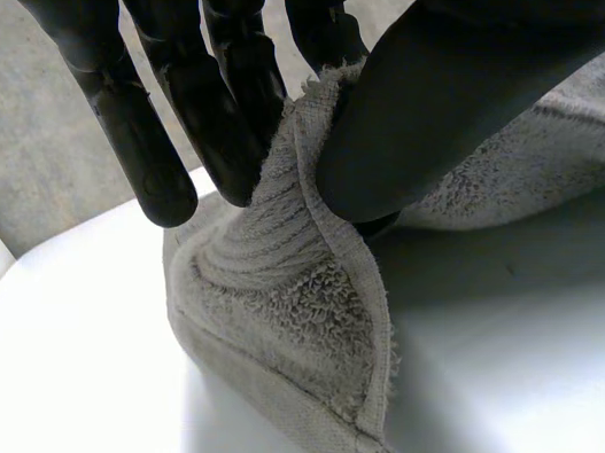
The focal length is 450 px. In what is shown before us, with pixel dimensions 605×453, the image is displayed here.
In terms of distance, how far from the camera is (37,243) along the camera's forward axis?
0.637 m

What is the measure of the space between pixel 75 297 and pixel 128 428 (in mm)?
226

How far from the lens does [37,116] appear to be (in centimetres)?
58.7

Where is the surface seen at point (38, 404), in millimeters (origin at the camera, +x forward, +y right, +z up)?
(280, -164, -111)

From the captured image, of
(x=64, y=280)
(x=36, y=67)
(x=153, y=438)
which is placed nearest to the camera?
(x=153, y=438)

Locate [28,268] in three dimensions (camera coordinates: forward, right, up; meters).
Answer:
(0.554, -0.341, -0.053)

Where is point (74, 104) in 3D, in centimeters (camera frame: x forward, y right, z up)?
(59.3, -30.7, 16.3)

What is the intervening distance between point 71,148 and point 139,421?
0.491 metres

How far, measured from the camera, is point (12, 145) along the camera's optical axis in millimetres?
590

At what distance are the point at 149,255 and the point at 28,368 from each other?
143 millimetres

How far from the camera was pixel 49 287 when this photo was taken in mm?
467

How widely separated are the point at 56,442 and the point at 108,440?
0.038 m

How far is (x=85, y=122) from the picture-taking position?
60.4 cm

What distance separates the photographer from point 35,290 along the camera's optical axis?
18.66 inches

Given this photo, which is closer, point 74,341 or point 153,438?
point 153,438

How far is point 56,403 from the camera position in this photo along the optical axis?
0.900 ft

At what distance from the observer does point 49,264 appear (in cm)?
53.4

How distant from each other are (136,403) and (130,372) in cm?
3.2

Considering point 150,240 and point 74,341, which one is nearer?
point 74,341

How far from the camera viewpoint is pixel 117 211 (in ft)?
2.038

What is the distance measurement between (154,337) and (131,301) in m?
0.079

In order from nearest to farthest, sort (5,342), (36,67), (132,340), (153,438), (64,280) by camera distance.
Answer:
(153,438) < (132,340) < (5,342) < (64,280) < (36,67)

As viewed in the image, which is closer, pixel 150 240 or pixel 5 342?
pixel 5 342
